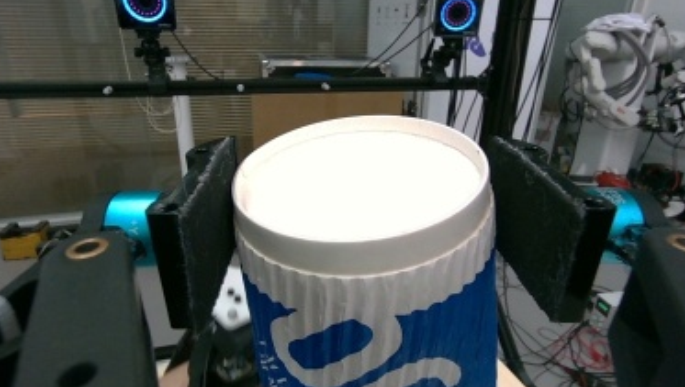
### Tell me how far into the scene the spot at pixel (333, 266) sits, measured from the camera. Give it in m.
0.08 m

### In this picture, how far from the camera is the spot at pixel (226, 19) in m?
2.06 m

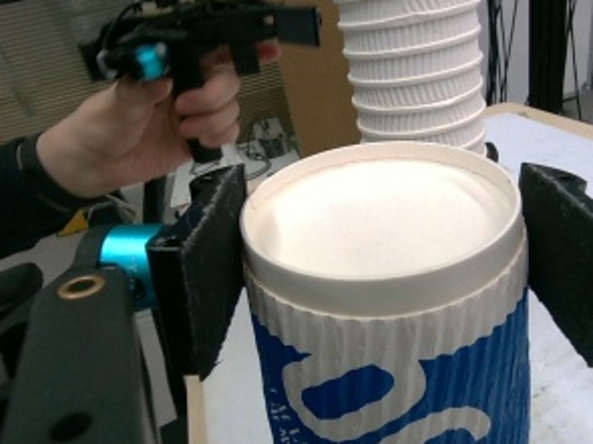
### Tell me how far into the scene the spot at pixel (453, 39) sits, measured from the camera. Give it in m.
0.21 m

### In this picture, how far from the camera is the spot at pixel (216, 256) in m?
0.09 m

